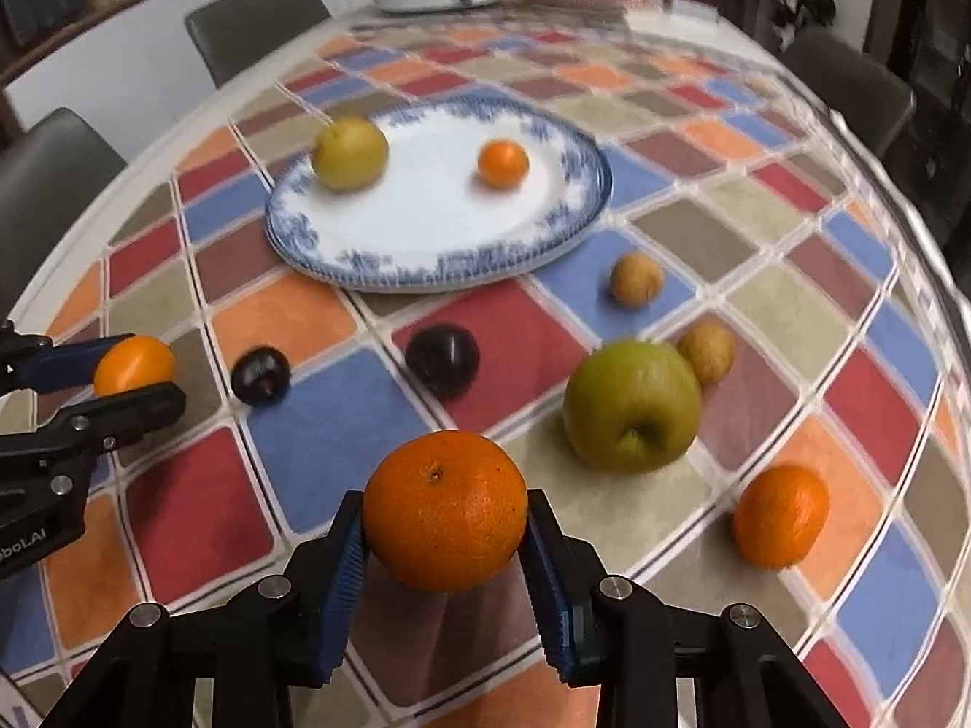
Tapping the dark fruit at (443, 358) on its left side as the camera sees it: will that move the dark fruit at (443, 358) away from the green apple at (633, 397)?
no
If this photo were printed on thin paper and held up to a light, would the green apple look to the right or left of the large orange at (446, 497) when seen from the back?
left
